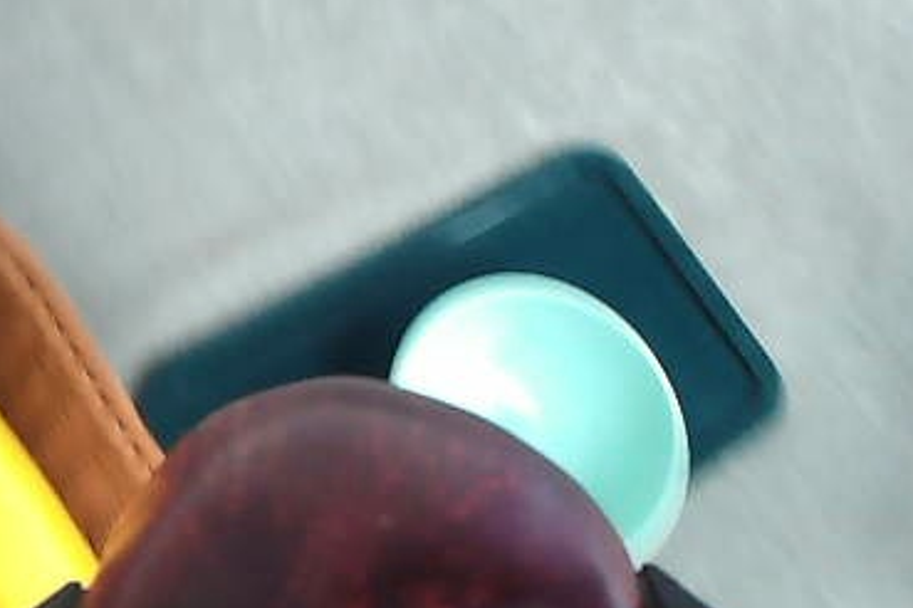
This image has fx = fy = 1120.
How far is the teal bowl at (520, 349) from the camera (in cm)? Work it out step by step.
True size ≈ 12.3 cm
Edges: (438, 296), (687, 484)
Size in the image = √((687 − 438)² + (484 − 296)²) = 312 px
Distance = focal length × true size / size in the image = 1120 × 12.3 / 312 = 44.2 cm
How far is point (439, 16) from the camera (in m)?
0.564
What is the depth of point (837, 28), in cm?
63.0
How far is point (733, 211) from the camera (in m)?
0.566
